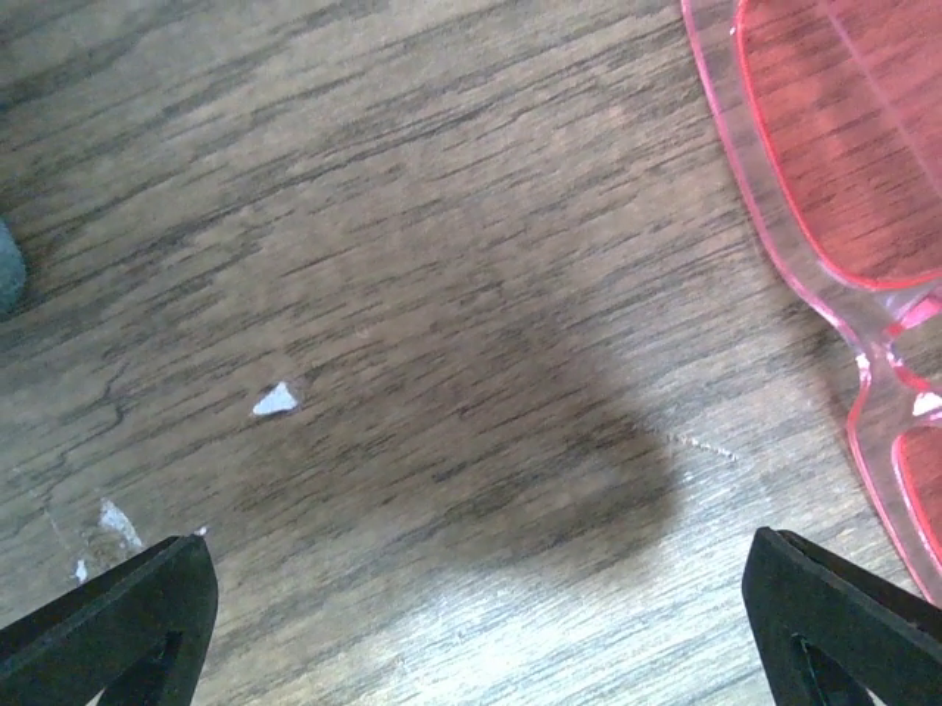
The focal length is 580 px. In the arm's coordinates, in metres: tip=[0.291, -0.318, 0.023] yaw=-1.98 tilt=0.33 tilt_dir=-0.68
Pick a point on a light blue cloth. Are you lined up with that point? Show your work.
Light blue cloth: pixel (11, 261)
Going straight down, the gripper lands at: (473, 531)
Error right in the image ≈ -0.073 m
Error up in the image ≈ 0.051 m
Image right, in the arm's axes = (cos(yaw), sin(yaw)) = (cos(-1.98), sin(-1.98)) = (-0.398, -0.917)
Image up, in the arm's axes = (-sin(yaw), cos(yaw)) = (0.917, -0.398)
Move = error right × image right + error up × image up = -0.073 × (-0.398, -0.917) + 0.051 × (0.917, -0.398) = (0.076, 0.047) m
New position = tip + move = (0.291, -0.318) + (0.076, 0.047) = (0.367, -0.271) m
Length of the move = √(0.076² + 0.047²) = 0.089 m
Lined up (within 0.02 m)? 0.089 ≥ 0.02, so no
